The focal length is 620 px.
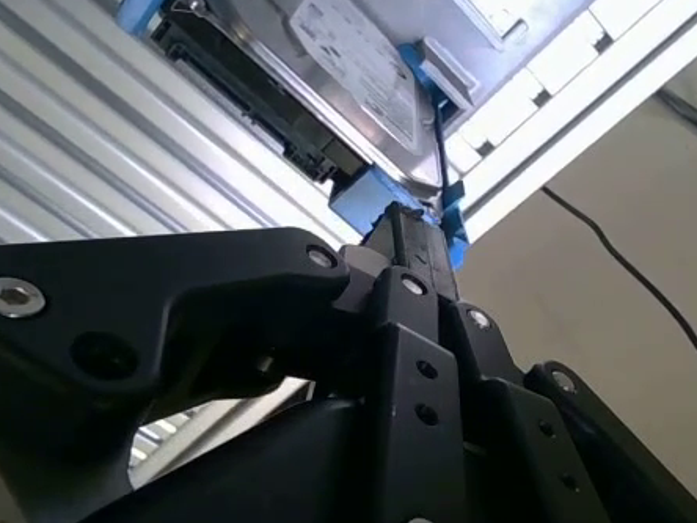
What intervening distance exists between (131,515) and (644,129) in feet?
4.13

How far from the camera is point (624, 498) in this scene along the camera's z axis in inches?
3.72

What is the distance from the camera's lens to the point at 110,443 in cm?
7.3

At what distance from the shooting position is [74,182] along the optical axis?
1.187ft

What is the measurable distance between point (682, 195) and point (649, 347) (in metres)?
0.42

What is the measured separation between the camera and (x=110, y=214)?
1.220ft

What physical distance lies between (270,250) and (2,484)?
0.05 metres

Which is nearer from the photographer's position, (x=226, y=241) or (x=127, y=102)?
(x=226, y=241)

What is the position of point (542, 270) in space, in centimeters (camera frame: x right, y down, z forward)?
(42.3, 2.0, 133.4)

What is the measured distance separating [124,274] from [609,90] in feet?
0.98

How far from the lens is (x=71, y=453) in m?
0.07

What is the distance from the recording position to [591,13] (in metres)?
0.30

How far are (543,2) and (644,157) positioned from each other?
40.26 inches

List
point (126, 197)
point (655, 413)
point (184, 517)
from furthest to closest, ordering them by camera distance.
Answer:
point (655, 413), point (126, 197), point (184, 517)

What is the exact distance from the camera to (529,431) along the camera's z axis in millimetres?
89

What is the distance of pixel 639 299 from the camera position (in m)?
1.37

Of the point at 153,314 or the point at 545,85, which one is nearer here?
the point at 153,314

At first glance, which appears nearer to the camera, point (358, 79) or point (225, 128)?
point (358, 79)

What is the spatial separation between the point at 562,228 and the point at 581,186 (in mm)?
101

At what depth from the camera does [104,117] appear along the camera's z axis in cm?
34.0

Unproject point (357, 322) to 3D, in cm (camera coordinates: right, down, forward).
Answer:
(0.2, 1.1, 11.3)

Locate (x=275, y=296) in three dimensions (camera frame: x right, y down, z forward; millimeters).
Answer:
(-12, 6, 101)

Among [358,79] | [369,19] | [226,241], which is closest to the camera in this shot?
[226,241]
